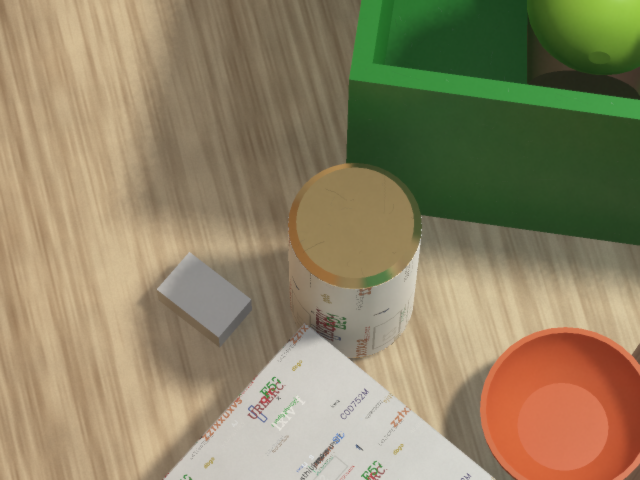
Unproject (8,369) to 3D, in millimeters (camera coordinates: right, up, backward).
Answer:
(-165, -69, -1381)

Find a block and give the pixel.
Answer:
(204, 299)

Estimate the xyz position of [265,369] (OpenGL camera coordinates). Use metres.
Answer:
(-0.028, -0.066, -1.329)

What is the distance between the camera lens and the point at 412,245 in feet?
4.191

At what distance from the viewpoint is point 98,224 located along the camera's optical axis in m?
1.409

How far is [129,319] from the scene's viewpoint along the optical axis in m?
1.391

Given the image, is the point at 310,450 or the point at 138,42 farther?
the point at 138,42

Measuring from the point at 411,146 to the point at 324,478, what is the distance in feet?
0.569

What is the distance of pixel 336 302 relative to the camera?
4.253 feet

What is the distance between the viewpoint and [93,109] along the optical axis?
143.2 cm

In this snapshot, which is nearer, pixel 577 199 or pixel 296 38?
pixel 577 199

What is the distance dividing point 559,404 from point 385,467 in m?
0.114

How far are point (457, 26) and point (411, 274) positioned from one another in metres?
0.200

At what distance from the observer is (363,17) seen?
4.149 feet

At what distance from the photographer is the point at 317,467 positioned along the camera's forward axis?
1311 millimetres

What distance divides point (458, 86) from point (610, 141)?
84 mm

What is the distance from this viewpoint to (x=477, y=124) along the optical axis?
1.282m

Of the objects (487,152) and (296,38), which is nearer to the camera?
(487,152)

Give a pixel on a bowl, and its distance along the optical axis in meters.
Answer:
[563,407], 1.370 meters
